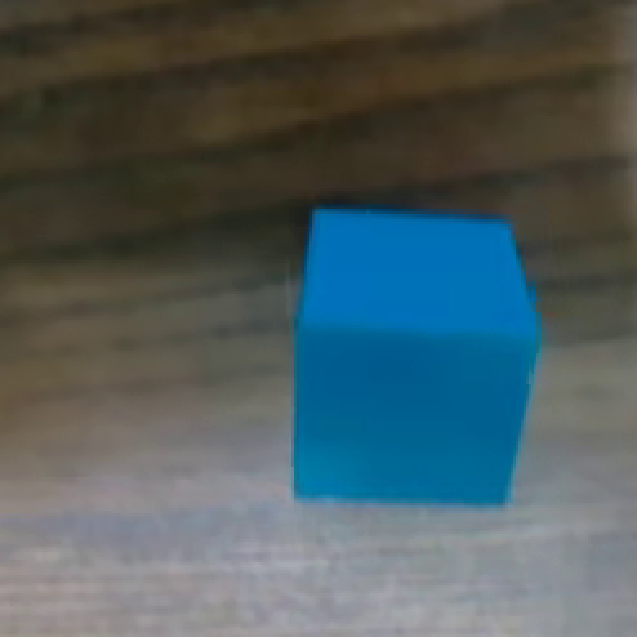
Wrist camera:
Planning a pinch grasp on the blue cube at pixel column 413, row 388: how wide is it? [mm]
It measures about 26 millimeters.

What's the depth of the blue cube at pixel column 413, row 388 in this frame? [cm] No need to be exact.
Roughly 9 centimeters from the viewpoint.

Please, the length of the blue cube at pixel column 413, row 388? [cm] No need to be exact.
around 4 centimeters

